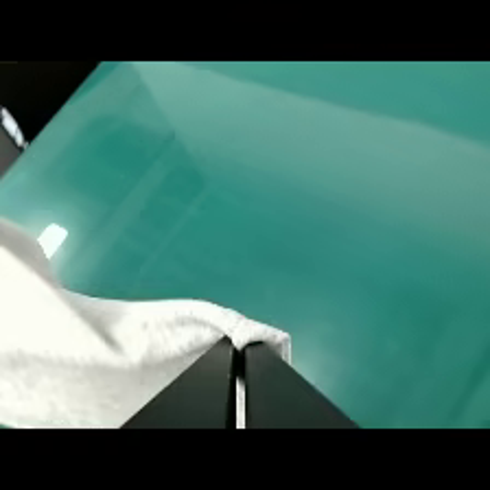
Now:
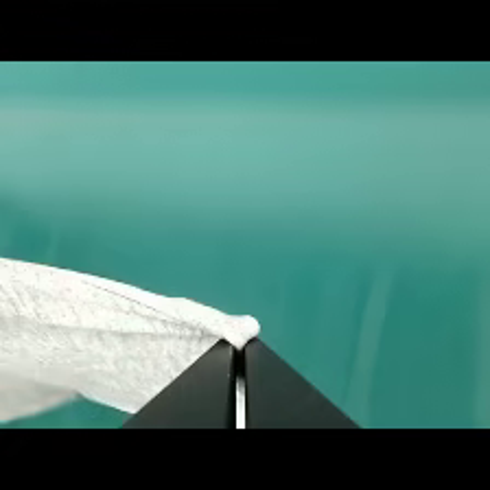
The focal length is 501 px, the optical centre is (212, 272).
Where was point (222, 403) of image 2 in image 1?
on the gripper
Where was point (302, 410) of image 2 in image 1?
on the gripper
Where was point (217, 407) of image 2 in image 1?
on the gripper
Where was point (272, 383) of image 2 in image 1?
on the gripper
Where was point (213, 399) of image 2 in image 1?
on the gripper
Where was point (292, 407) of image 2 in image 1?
on the gripper
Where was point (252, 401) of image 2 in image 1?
on the gripper
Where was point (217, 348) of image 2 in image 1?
on the gripper
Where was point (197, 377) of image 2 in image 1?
on the gripper
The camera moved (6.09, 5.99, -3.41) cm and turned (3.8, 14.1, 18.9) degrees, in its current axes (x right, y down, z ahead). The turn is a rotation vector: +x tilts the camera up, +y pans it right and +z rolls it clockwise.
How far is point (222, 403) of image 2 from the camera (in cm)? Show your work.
In image 1: it moves with the camera, so can't triangulate
Estimated depth ≈ 11.9 cm
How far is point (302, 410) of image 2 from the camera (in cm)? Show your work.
In image 1: it moves with the camera, so can't triangulate
Estimated depth ≈ 11.0 cm
